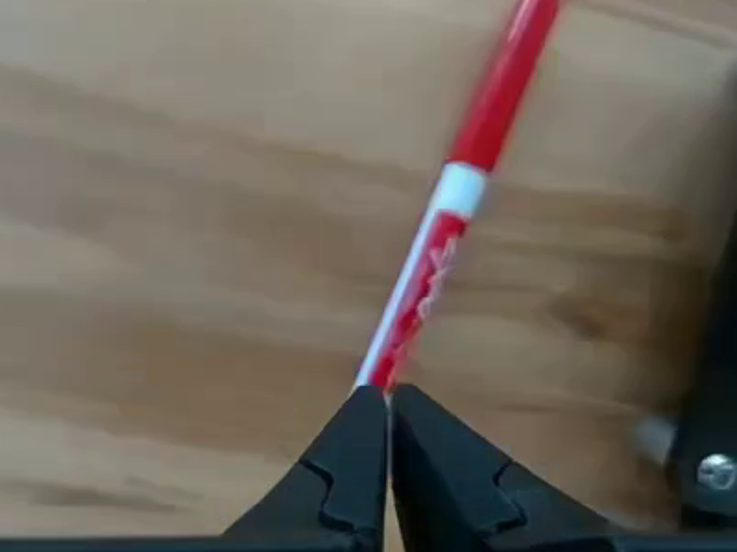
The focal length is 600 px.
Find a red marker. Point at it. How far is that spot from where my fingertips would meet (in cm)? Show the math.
Where the fingertips would meet: at (392, 407), depth ≈ 10.9 cm
Red marker: at (460, 185), depth ≈ 15.4 cm
Forward = object depth - fingertip depth = 15.4 - 10.9 = 4.5 cm
Right of the fingertips ≈ 2.2 cm
Down from the fingertips ≈ -4.9 cm
Straight-line distance = √(forward² + right² + down²) = √(4.5² + 2.2² + (-4.9)²) = 7.0 cm
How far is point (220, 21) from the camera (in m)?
0.147
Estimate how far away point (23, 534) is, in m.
0.159
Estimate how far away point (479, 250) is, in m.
0.161
